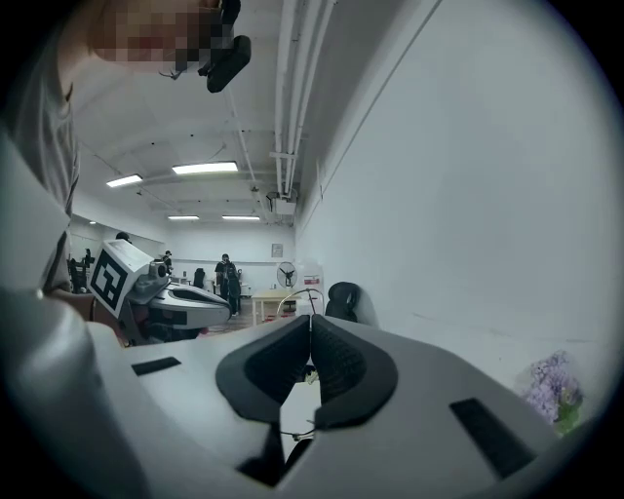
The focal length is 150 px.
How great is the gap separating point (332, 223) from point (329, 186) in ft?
1.347

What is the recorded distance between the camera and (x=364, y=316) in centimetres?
77.6

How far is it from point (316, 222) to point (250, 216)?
3.141 m

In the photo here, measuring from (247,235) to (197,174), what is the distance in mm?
2669

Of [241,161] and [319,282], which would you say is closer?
[319,282]

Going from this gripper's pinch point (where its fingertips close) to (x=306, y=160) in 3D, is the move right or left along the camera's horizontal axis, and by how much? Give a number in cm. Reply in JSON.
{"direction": "left", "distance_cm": 13.6}

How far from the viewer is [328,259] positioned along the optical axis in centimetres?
149.7

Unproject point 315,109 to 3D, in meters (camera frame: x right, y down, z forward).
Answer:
(0.022, -1.986, 1.703)

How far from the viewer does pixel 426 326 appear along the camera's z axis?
1.243 ft

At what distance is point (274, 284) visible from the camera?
505.2 centimetres

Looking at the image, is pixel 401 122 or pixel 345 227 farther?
pixel 345 227

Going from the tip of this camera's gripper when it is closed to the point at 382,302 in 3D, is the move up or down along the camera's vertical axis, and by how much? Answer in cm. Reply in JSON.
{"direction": "down", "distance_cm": 21.3}

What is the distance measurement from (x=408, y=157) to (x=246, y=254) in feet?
17.699

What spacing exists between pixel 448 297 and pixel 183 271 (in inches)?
277.82

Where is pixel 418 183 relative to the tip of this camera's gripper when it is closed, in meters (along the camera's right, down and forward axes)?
(0.371, -0.269, 0.322)

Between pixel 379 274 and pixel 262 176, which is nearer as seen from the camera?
pixel 379 274

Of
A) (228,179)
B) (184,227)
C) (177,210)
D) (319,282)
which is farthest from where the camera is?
(184,227)

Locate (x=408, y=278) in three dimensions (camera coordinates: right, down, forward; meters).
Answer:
(0.349, 0.121, 0.489)

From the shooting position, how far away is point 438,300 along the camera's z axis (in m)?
0.353

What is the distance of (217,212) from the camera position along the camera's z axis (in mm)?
4571

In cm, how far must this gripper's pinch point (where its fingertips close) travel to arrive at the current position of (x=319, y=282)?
158.8

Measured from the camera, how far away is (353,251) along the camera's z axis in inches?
37.08

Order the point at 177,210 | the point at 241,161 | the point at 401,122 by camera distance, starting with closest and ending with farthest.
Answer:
the point at 401,122 < the point at 241,161 < the point at 177,210

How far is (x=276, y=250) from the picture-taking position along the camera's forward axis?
5.185 meters

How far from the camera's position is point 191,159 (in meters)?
2.333

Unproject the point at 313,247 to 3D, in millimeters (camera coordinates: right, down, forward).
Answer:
(-7, 20, 2195)

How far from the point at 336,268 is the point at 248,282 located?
4630mm
